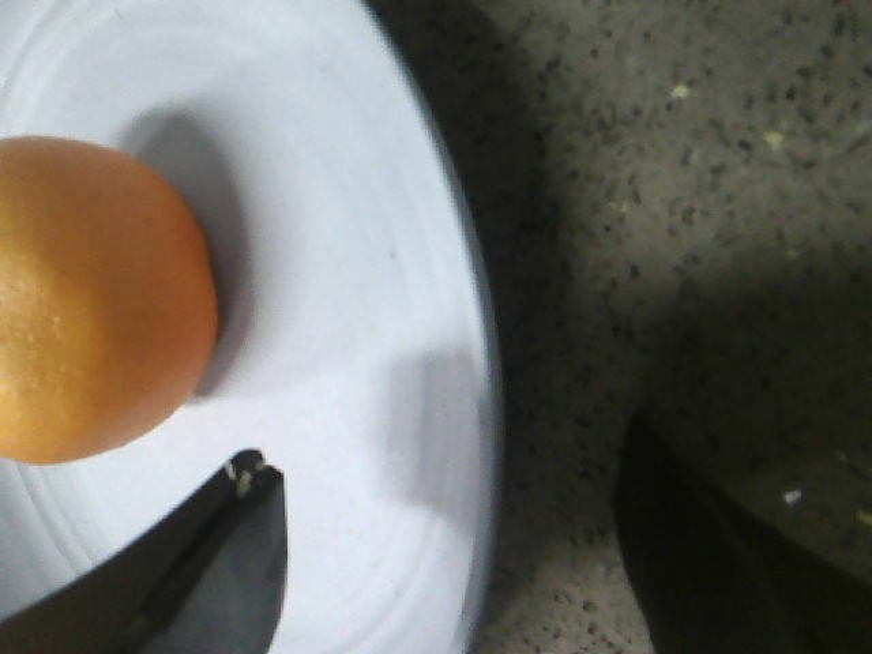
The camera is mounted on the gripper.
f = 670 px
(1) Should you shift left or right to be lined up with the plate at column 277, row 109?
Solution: Going by the photo, left.
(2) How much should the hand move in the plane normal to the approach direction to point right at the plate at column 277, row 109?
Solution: It's 3.9 cm left and 6.0 cm up.
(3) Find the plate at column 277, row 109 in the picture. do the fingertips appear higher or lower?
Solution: In the picture, the fingertips appear lower than the plate at column 277, row 109.
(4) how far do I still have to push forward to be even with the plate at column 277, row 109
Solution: About 6.3 cm.
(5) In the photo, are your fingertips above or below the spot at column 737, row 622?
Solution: In the photo, the fingertips are above the spot at column 737, row 622.
